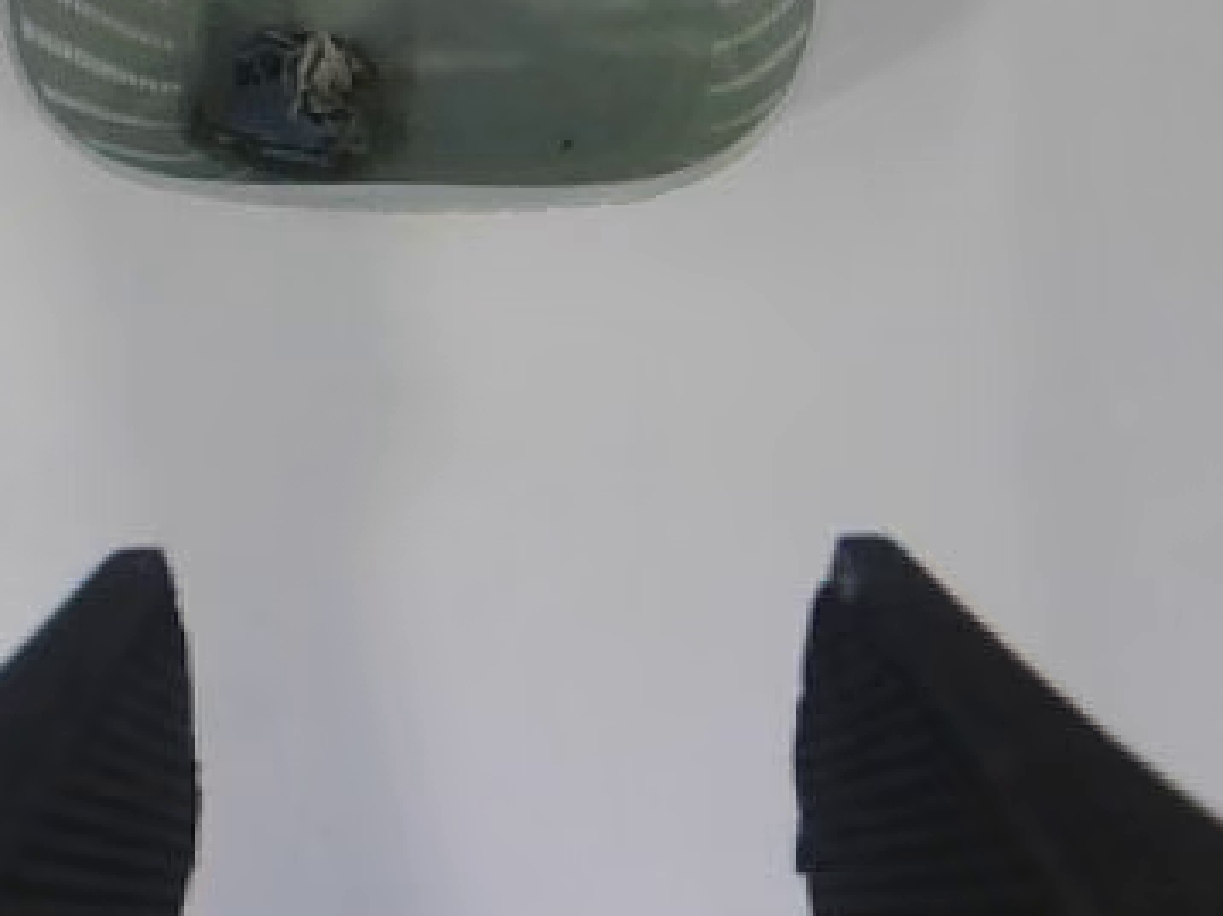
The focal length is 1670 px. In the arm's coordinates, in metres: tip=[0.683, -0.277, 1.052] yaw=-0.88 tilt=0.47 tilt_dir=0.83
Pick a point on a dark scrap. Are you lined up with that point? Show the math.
Dark scrap: at (285, 97)
Going straight down, the gripper lands at: (543, 390)
Offset right in the image ≈ -0.057 m
Offset up in the image ≈ 0.066 m
Image right, in the arm's axes = (cos(yaw), sin(yaw)) = (cos(-0.88), sin(-0.88)) = (0.637, -0.771)
Image up, in the arm's axes = (-sin(yaw), cos(yaw)) = (0.771, 0.637)
Move = offset right × image right + offset up × image up = -0.057 × (0.637, -0.771) + 0.066 × (0.771, 0.637) = (0.015, 0.086) m
New position = tip + move = (0.683, -0.277) + (0.015, 0.086) = (0.698, -0.191) m
Distance to move = √(0.015² + 0.086²) = 0.087 m
Lined up (within 0.02 m)? 0.087 ≥ 0.02, so no
